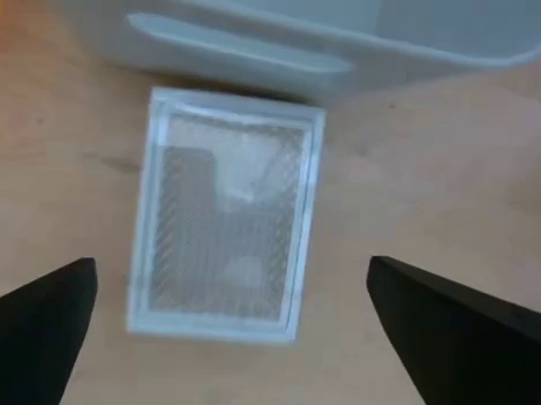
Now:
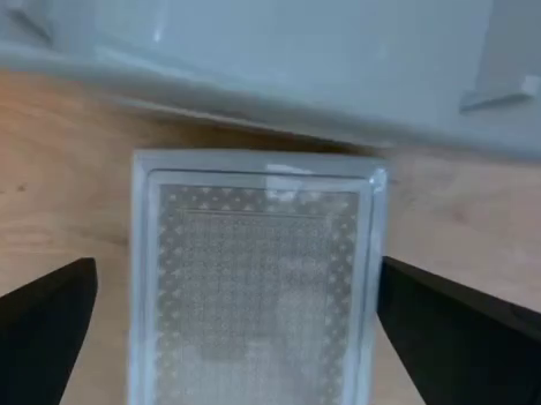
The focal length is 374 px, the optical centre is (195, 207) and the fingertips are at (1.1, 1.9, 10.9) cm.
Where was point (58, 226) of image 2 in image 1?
[69, 152]
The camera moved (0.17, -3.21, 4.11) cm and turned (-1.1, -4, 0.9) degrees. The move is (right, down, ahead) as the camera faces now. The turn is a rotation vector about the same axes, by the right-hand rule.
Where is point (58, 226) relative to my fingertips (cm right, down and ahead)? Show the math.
In image 1: (69, 152)
Lens distortion: small
Corrected for the turn = (69, 152) rotated by (1.1, 4, -0.9) degrees = (96, 148)
Disparity in y = 148 − 226 = -78 px
Pixels from centre = 148 − 207 = -59 px
Depth = (focal length × move down − pixels from centre × move ahead) ÷ disparity = (374 × (-3.21) − (-59) × 4.11) ÷ (-78) = (-1200.54 − (-242.49)) ÷ (-78) = -958.05 ÷ (-78) = 12.3 cm
Right of the camera = (x − centre x) × depth ÷ focal length = (58 − 195) × 12.3 ÷ 374 = -4.5 cm
Down from the camera = (y − centre y) × depth ÷ focal length = (226 − 207) × 12.3 ÷ 374 = 0.6 cm
From the fingertips = (right, down, depth) − fingertips = (-4.5, 0.6, 12.3) − (1.1, 1.9, 10.9) = (-5.6, -1.3, 1.4) cm
Would closing now pinch that exact spot? no
